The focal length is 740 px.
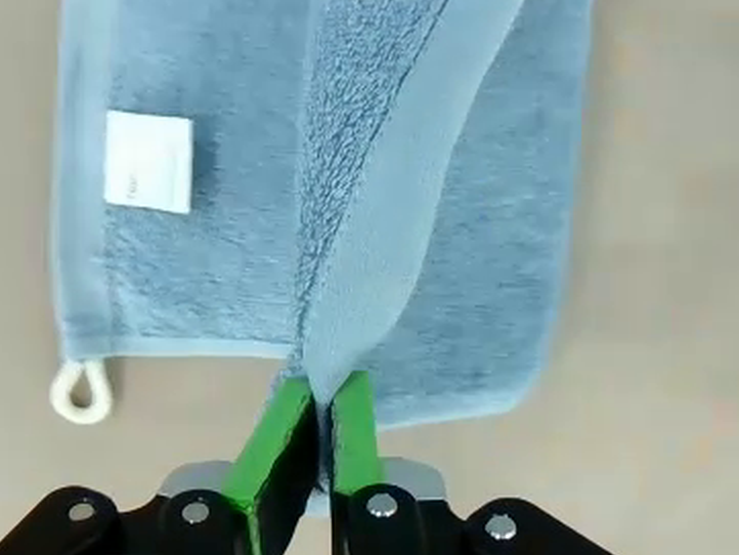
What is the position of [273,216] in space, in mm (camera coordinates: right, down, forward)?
(-33, -21, 251)

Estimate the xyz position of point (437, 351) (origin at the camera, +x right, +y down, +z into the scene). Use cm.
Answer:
(2.5, 2.7, 27.0)

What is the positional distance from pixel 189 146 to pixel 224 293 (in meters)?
0.054

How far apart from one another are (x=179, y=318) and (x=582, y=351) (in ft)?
0.503

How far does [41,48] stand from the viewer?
0.734 feet

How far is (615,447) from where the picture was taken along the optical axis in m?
0.300

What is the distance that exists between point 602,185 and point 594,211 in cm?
1.0

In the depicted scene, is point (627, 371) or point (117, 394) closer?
point (117, 394)

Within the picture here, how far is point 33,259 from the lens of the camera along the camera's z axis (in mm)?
247

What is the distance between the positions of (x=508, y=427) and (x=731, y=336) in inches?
4.07

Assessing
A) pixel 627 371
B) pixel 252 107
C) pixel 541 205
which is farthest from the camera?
pixel 627 371

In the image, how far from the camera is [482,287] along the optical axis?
0.268 metres

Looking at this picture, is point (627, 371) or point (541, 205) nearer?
point (541, 205)

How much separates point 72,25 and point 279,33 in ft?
0.229

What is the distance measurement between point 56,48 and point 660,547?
33.4 cm

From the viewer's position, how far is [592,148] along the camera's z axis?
0.844 ft

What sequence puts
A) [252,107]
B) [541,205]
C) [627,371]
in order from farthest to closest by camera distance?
[627,371] → [541,205] → [252,107]

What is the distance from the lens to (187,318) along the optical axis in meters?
0.260

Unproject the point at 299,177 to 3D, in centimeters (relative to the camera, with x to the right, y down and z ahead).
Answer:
(-2.3, -3.4, 24.8)

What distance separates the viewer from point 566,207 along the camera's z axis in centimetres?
26.2

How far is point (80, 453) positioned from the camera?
0.274 m

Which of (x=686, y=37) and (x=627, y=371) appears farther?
(x=627, y=371)

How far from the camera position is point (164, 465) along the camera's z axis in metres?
0.279
